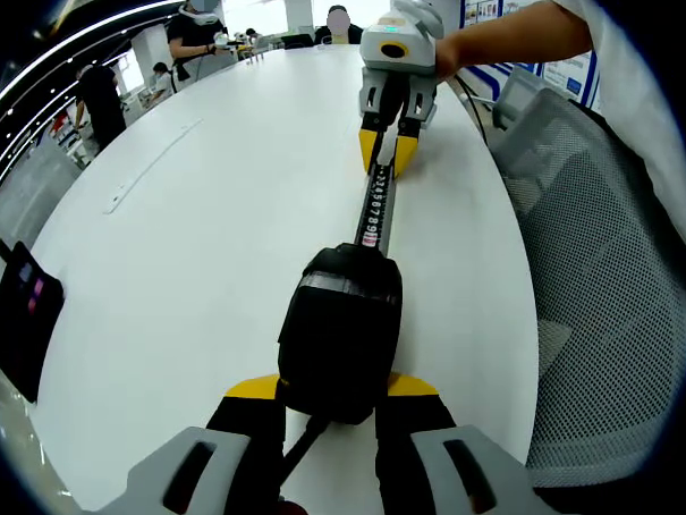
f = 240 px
Depth estimate for the point at (484,243), please. (in mm) Approximately 207 mm.
What's the camera's distance to the case at (339,328)? (in mm) Approximately 74 mm.
In this picture, how far from the camera is the point at (234,334)? (in mm) Approximately 166 mm.
Does the point at (253,213) lie beyond 97 mm of the camera? Return a boolean. True
Give me the depth of the point at (252,315). (in mm) Approximately 174 mm.
Quick one: depth of the point at (508,324)? (in mm) Approximately 162 mm.
Say which is nearer to the lens: the point at (244,143) or the point at (270,386). The point at (270,386).
